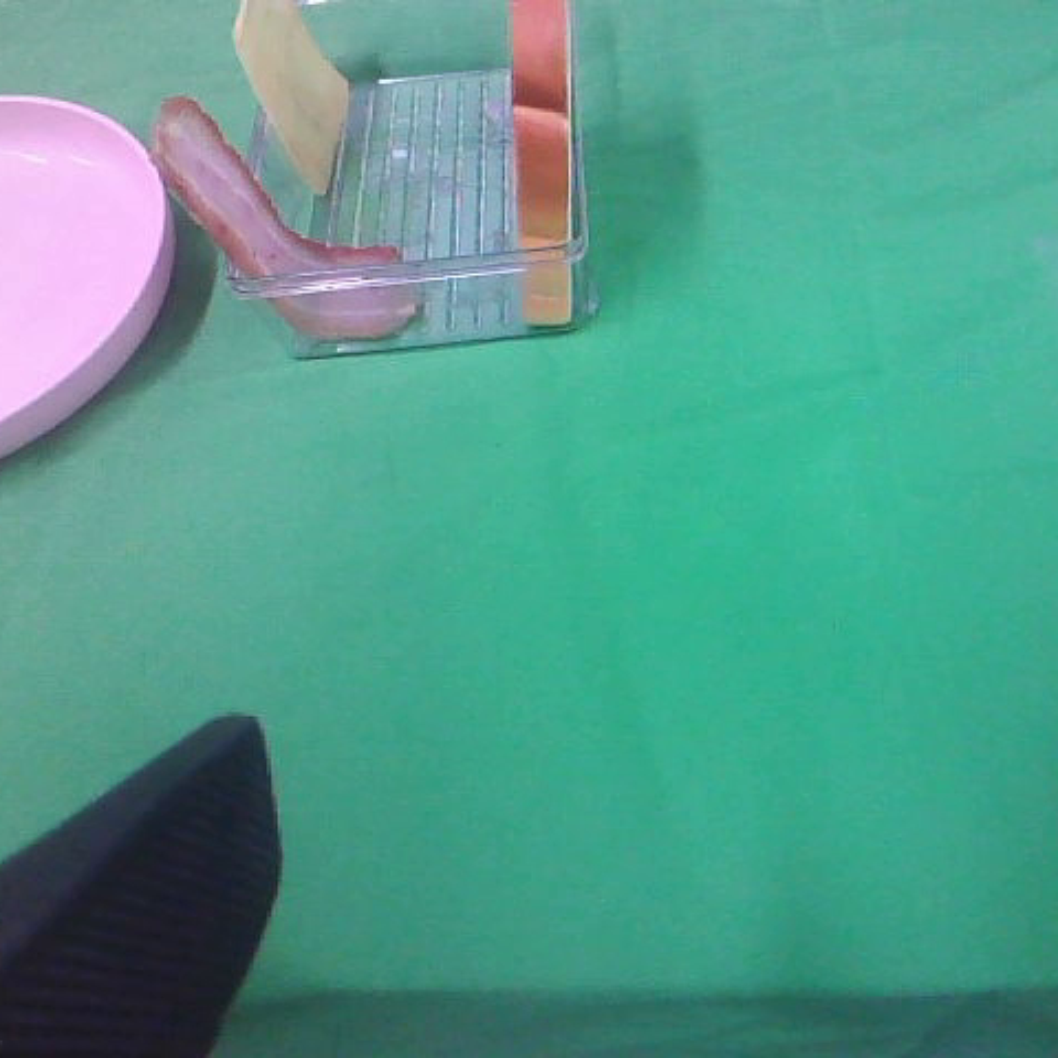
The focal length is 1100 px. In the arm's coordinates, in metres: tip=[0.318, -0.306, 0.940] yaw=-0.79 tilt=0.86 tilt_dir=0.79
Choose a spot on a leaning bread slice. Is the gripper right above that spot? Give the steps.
Leaning bread slice: pixel (538, 155)
Where the gripper would land: (645, 962)
Gap right in the image ≈ -0.034 m
Gap up in the image ≈ 0.241 m
Image right, in the arm's axes = (cos(yaw), sin(yaw)) = (cos(-0.79), sin(-0.79)) = (0.704, -0.710)
Image up, in the arm's axes = (-sin(yaw), cos(yaw)) = (0.710, 0.704)
Move = gap right * image right + gap up * image up = -0.034 * (0.704, -0.710) + 0.241 * (0.710, 0.704) = (0.147, 0.194) m
Goal = tip + move = (0.318, -0.306) + (0.147, 0.194) = (0.465, -0.112) m
Distance to move = sqrt(0.147^2 + 0.194^2) = 0.243 m
Lined up (within 0.02 m)? 0.243 >= 0.02, so no
